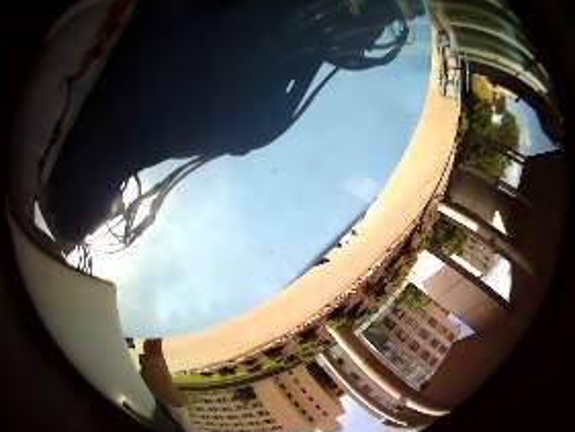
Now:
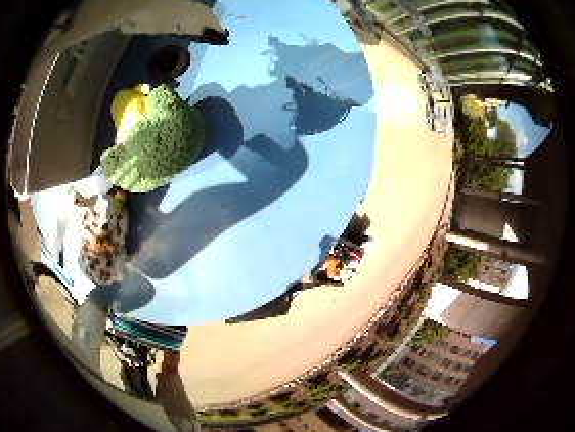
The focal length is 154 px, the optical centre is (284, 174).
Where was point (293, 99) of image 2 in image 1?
out of view
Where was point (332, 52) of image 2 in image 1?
out of view
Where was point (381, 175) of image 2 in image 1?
hidden
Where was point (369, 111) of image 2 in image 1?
out of view
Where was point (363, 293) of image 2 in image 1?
[355, 253]
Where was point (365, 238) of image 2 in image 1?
hidden
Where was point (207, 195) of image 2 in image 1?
out of view
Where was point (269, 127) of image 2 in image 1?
out of view
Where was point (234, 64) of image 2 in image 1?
out of view
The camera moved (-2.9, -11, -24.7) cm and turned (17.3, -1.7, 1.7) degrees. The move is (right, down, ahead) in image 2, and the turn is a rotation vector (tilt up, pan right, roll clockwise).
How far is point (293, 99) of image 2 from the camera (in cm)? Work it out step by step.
Match in image 1: out of view, so can't triangulate
Depth by eye ≈ 28.4 cm
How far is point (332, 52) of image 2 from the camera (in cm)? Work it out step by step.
Match in image 1: out of view, so can't triangulate
Depth by eye ≈ 31.7 cm
